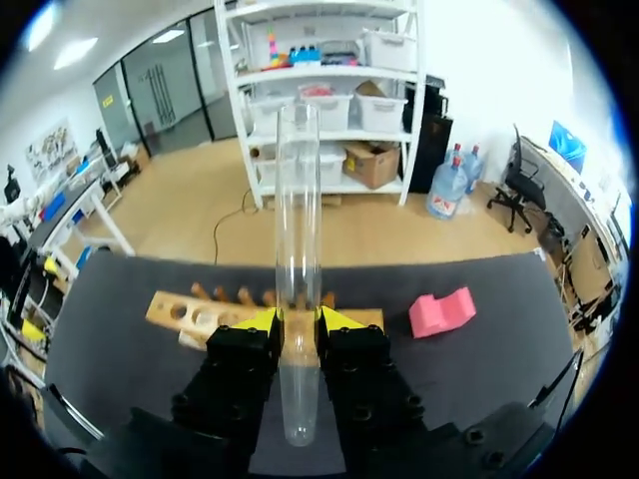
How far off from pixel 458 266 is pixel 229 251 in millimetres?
1380

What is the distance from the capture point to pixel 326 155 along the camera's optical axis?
1.363 metres

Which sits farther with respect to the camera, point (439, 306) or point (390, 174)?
point (390, 174)

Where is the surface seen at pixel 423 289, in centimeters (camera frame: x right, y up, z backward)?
(17.0, -8.3, -26.3)

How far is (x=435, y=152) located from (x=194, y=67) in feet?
10.874

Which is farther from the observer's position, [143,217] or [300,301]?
[143,217]

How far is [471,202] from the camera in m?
1.515

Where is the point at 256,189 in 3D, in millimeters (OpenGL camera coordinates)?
(-379, 331, -1555)

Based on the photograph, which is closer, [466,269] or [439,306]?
[439,306]

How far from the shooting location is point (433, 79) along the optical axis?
1.081 m

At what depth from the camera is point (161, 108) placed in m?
2.488

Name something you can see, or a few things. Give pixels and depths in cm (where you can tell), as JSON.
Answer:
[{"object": "pink block", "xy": [444, 312], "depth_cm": 21.5}, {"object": "clear test tube", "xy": [298, 230]}]

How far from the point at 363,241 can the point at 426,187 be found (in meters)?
0.834

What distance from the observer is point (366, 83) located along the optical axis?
3.699 ft

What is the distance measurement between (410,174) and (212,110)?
2963mm

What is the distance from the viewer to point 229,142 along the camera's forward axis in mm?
2890

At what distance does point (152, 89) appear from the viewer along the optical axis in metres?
2.188

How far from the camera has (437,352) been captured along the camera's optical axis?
19.5 cm
